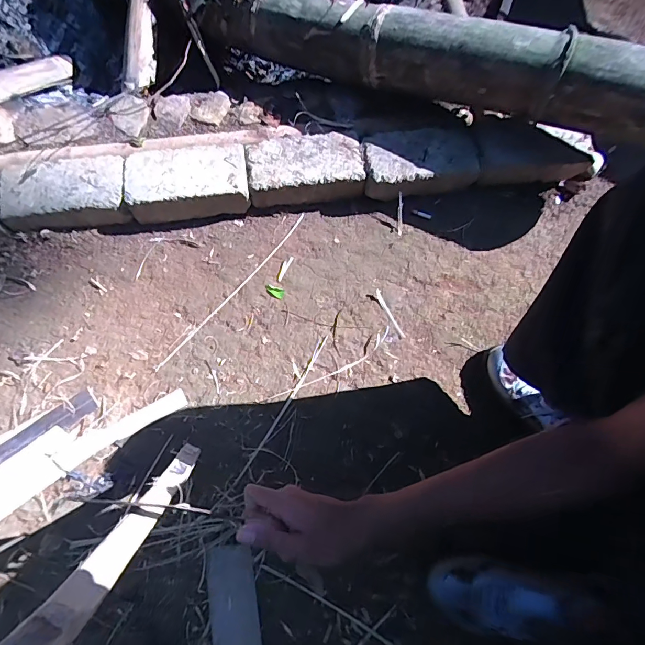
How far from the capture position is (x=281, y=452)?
63.6 cm

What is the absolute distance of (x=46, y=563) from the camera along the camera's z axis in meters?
0.581

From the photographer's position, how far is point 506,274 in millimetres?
748

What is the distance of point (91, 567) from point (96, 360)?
1.549ft

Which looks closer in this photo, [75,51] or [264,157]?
[264,157]

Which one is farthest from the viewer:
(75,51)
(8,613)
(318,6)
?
(75,51)

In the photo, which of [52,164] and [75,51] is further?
[75,51]

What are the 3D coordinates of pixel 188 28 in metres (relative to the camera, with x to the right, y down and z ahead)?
(-0.252, -0.555, 0.777)

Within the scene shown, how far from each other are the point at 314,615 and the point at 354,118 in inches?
32.28

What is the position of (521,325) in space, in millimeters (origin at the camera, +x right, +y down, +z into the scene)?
(260, 4, 537)

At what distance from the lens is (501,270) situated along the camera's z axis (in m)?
0.748

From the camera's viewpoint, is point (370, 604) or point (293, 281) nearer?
point (370, 604)

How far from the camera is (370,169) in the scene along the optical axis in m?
0.737

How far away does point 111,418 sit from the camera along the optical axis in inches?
25.70

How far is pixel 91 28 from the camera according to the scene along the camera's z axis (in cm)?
94.0

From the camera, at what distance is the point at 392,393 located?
674 millimetres

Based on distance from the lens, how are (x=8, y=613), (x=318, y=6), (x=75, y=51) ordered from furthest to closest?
(x=75, y=51) > (x=318, y=6) > (x=8, y=613)

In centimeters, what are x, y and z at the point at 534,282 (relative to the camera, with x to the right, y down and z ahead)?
(38.5, -7.3, 74.7)

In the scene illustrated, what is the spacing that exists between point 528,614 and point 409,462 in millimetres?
226

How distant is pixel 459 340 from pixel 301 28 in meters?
0.601

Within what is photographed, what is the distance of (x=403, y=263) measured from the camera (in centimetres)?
75.5

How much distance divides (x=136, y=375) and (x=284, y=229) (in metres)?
0.364

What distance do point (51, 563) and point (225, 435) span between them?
28.9 cm
